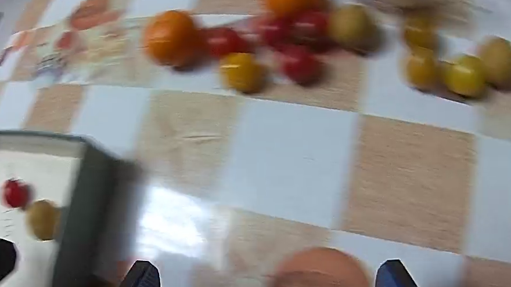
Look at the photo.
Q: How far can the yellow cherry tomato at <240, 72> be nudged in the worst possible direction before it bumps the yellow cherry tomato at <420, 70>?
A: ~0.079 m.
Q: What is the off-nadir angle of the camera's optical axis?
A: ~27°.
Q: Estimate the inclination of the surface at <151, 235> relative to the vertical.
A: ~90°.
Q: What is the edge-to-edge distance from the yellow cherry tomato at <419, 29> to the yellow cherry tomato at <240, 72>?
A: ~0.081 m.
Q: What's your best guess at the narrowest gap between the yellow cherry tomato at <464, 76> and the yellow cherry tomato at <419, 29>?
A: ~0.015 m.
